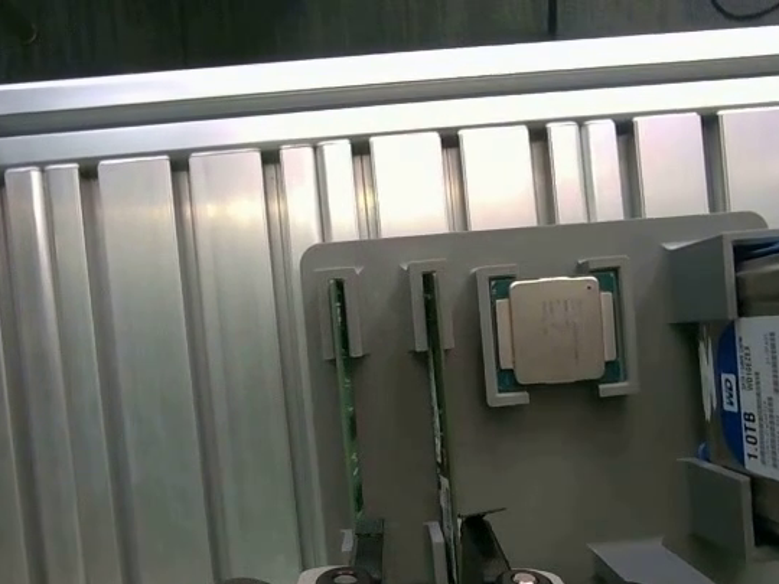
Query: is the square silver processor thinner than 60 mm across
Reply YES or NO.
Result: YES.
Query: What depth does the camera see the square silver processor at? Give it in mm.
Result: About 233 mm.
